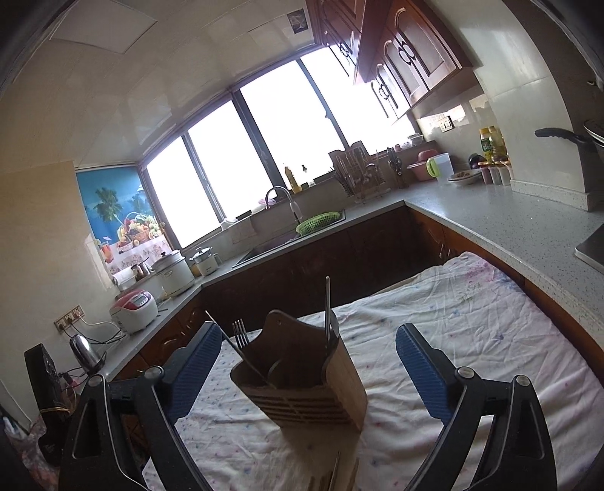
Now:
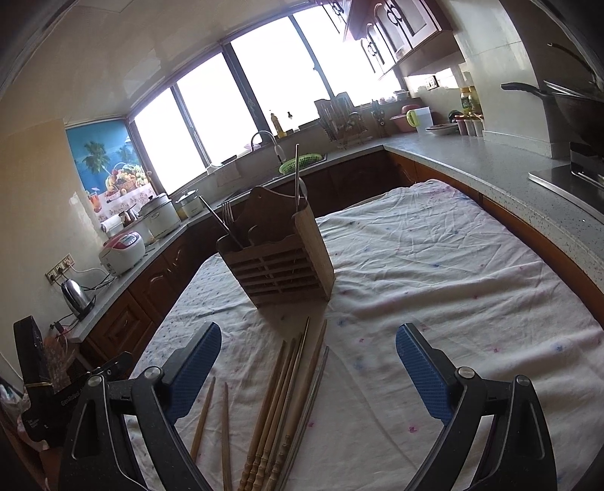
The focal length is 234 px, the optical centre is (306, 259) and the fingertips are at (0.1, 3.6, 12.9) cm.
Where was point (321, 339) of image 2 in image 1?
[353, 481]
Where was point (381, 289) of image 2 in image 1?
[419, 422]
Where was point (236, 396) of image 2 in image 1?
out of view
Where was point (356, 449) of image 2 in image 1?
out of view
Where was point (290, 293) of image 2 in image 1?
[318, 424]
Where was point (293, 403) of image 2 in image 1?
out of view
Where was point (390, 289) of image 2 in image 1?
[429, 423]
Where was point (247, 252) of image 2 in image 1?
[269, 391]
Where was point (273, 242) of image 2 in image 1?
[300, 389]
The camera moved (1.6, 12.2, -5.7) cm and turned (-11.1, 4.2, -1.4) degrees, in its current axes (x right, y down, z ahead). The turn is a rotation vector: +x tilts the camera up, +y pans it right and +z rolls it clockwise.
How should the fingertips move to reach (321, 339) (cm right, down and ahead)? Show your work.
In image 1: (353, 481)
Lens distortion: too large to triangulate
Depth by eye ≈ 28.4 cm
Right of the camera ≈ 1.9 cm
Down from the camera ≈ 10.3 cm
From the fingertips = (right, down, depth) - fingertips = (1.9, 10.3, 28.4) - (0.1, 3.6, 12.9) = (1.8, 6.7, 15.5) cm
Between the fingers? no
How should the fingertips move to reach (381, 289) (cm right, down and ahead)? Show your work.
In image 1: (419, 422)
Lens distortion: too large to triangulate
Depth by eye ≈ 32.1 cm
Right of the camera ≈ 10.6 cm
Down from the camera ≈ 4.3 cm
From the fingertips = (right, down, depth) - fingertips = (10.6, 4.3, 32.1) - (0.1, 3.6, 12.9) = (10.5, 0.7, 19.2) cm
Between the fingers? no
